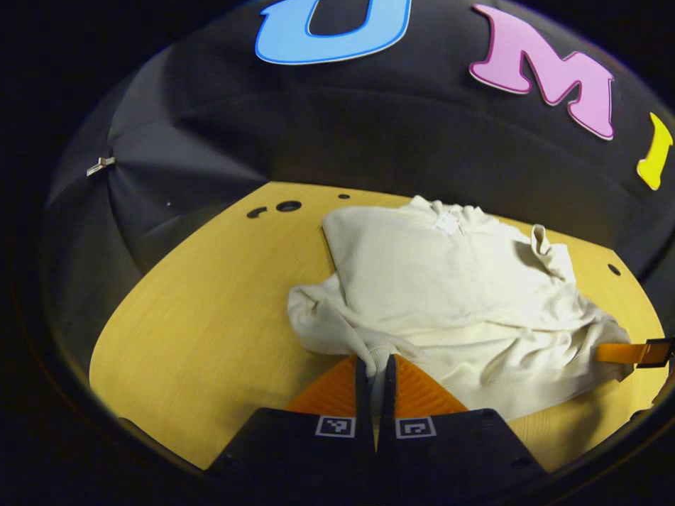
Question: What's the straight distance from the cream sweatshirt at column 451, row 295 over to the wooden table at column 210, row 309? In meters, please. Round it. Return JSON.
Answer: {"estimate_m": 0.29}

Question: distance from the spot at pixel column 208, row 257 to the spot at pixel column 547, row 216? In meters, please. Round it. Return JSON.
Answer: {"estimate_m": 0.70}

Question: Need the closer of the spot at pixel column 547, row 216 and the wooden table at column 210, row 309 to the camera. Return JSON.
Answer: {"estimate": "wooden table at column 210, row 309"}

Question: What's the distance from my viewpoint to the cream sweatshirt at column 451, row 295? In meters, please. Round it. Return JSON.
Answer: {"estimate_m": 0.23}

